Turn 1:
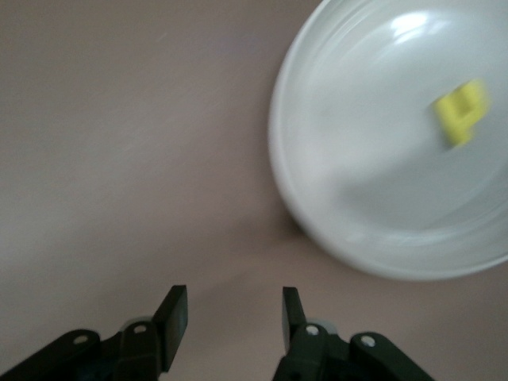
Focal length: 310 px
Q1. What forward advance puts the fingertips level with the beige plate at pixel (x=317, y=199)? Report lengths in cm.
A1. ~5.2 cm

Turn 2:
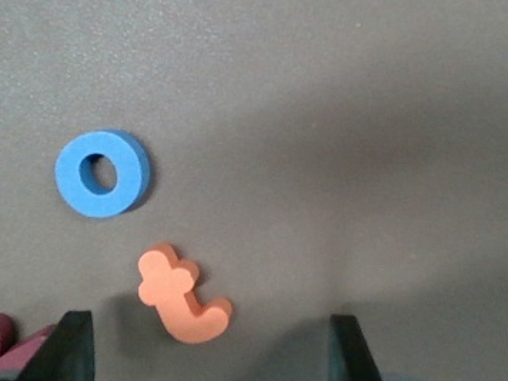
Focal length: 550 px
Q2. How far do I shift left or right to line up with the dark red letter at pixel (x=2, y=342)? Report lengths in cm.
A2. 6.3 cm left

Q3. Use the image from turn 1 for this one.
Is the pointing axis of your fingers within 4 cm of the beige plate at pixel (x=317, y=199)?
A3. no

